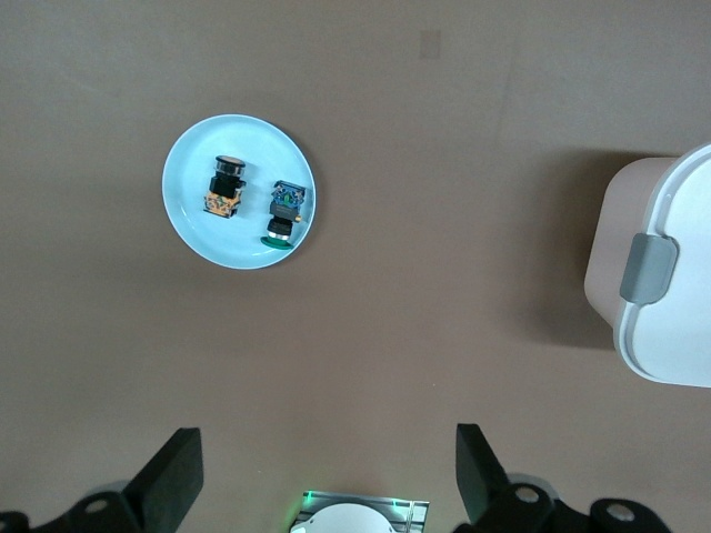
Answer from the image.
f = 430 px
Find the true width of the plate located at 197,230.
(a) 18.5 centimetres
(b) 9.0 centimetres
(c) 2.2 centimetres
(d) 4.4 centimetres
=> a
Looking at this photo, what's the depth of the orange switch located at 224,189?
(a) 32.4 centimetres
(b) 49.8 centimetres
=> b
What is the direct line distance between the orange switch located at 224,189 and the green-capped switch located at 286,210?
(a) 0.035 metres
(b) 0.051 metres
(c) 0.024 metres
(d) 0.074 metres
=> d
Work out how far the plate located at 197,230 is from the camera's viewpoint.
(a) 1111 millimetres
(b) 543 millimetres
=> b
